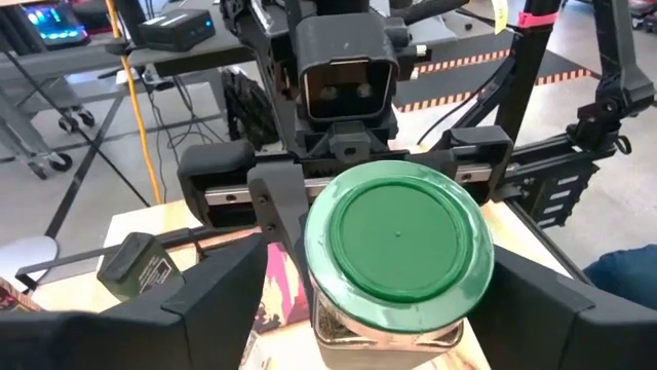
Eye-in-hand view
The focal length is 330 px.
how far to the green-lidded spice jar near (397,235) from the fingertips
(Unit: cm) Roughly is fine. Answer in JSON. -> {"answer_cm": 4}
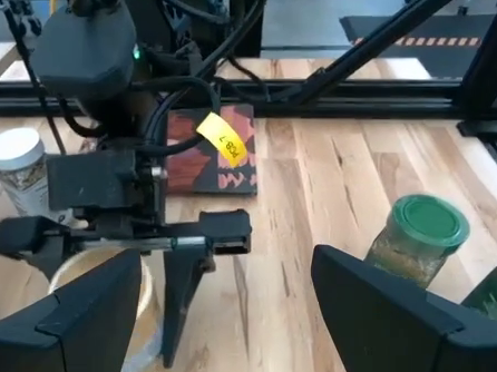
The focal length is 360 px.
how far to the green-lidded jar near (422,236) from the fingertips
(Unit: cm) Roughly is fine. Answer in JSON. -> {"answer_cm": 17}
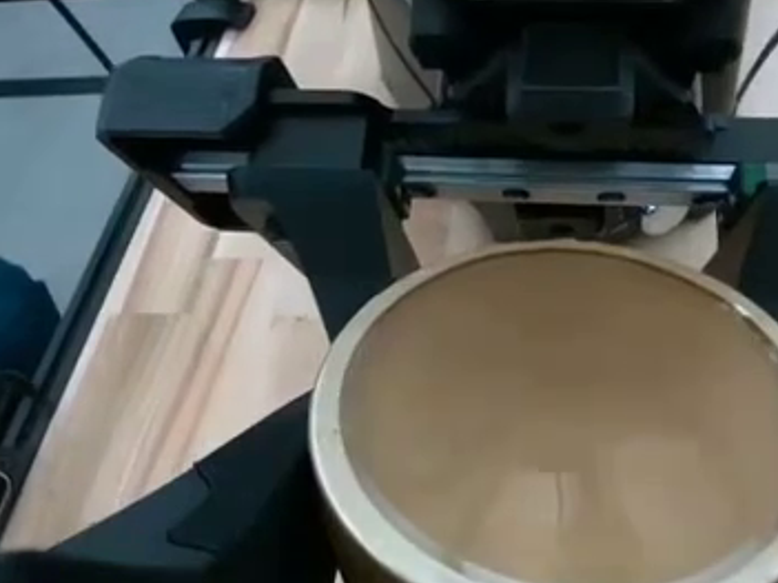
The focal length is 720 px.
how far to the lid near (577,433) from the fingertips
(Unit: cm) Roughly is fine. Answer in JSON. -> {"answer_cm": 2}
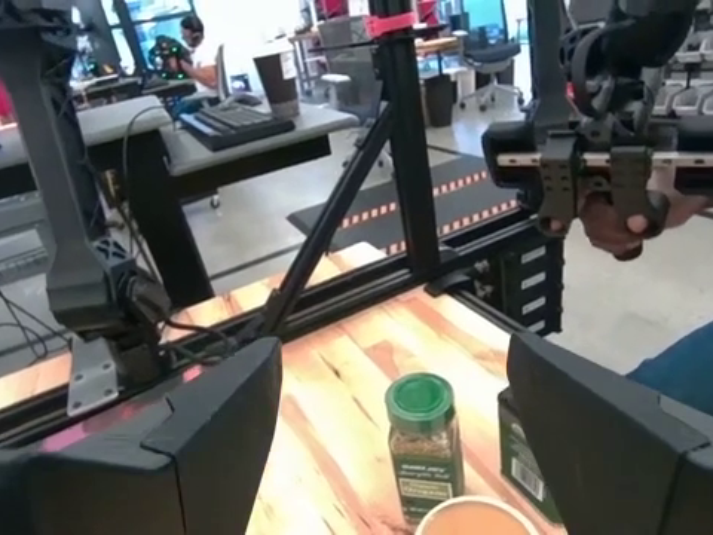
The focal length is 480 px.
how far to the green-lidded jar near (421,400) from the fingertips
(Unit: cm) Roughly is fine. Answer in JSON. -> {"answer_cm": 21}
